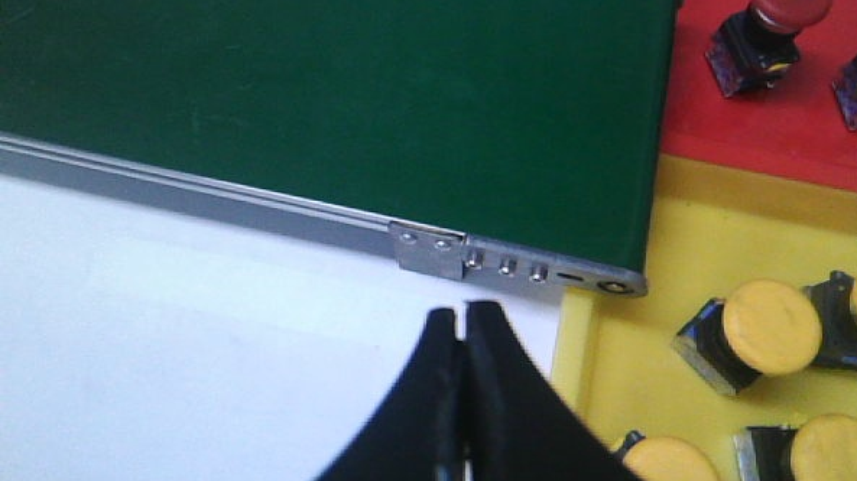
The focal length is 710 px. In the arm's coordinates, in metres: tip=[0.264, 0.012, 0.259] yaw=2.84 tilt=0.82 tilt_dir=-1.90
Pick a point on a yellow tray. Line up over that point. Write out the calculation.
Yellow tray: at (681, 269)
Spot straight below the gripper: (460, 468)
Gap right in the image ≈ 0.115 m
Gap up in the image ≈ 0.094 m
Image right, in the arm's axes = (cos(yaw), sin(yaw)) = (cos(2.84), sin(2.84)) = (-0.955, 0.297)
Image up, in the arm's axes = (-sin(yaw), cos(yaw)) = (-0.297, -0.955)
Move = gap right * image right + gap up * image up = 0.115 * (-0.955, 0.297) + 0.094 * (-0.297, -0.955) = (-0.138, -0.056) m
New position = tip + move = (0.264, 0.012) + (-0.138, -0.056) = (0.126, -0.044) m
Length of the move = sqrt((-0.138)^2 + (-0.056)^2) = 0.149 m
Lined up before moving (within 0.02 m)? 0.149 >= 0.02, so no
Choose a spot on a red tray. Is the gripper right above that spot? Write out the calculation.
Red tray: at (844, 26)
Spot straight below the gripper: (460, 468)
Gap right in the image ≈ 0.231 m
Gap up in the image ≈ 0.240 m
Image right, in the arm's axes = (cos(yaw), sin(yaw)) = (cos(2.84), sin(2.84)) = (-0.955, 0.297)
Image up, in the arm's axes = (-sin(yaw), cos(yaw)) = (-0.297, -0.955)
Move = gap right * image right + gap up * image up = 0.231 * (-0.955, 0.297) + 0.240 * (-0.297, -0.955) = (-0.292, -0.161) m
New position = tip + move = (0.264, 0.012) + (-0.292, -0.161) = (-0.028, -0.149) m
Length of the move = sqrt((-0.292)^2 + (-0.161)^2) = 0.333 m
Lined up (within 0.02 m)? 0.333 >= 0.02, so no
